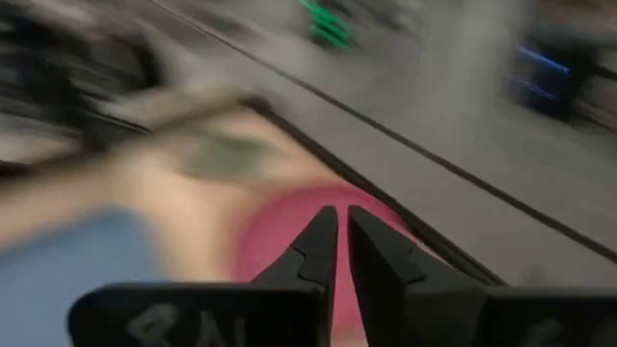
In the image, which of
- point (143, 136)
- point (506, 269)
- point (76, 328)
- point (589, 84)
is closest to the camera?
point (76, 328)

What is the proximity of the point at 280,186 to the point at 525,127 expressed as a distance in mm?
2291

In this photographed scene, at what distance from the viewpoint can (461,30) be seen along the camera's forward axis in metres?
2.925

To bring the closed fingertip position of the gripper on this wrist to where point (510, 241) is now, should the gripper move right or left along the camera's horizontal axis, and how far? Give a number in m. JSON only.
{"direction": "right", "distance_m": 1.003}

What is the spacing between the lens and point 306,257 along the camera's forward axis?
0.072 m

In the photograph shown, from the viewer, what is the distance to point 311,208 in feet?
1.677

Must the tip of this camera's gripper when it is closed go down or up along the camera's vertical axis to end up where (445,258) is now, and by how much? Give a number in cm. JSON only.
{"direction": "down", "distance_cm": 10.1}

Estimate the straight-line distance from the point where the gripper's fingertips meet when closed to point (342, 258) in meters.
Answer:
0.361

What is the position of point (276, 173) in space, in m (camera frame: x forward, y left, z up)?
(0.599, 0.062, 0.001)

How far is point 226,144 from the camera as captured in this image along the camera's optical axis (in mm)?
668

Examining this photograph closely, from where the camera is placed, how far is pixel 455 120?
2.280m

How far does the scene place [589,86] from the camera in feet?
6.858

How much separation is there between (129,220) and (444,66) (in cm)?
285.7

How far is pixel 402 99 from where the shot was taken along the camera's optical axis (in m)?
2.519

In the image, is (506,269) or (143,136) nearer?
(143,136)

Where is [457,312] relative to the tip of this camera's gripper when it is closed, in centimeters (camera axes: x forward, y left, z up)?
(-6.8, -0.9, 0.0)

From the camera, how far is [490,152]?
2017mm

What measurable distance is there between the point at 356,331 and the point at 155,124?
0.611m

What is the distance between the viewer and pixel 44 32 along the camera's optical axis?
1.412ft

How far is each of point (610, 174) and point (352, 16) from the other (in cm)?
269.4

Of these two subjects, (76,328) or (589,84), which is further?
(589,84)

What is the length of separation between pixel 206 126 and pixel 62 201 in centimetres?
31.3

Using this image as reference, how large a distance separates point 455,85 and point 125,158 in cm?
261.2

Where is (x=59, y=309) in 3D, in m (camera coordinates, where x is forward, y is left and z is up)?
(0.386, 0.311, -0.169)

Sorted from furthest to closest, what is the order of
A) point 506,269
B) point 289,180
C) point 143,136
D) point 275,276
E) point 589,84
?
1. point 589,84
2. point 506,269
3. point 143,136
4. point 289,180
5. point 275,276

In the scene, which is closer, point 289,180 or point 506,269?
point 289,180

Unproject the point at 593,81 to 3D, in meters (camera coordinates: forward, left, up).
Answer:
(2.081, -1.915, 0.627)
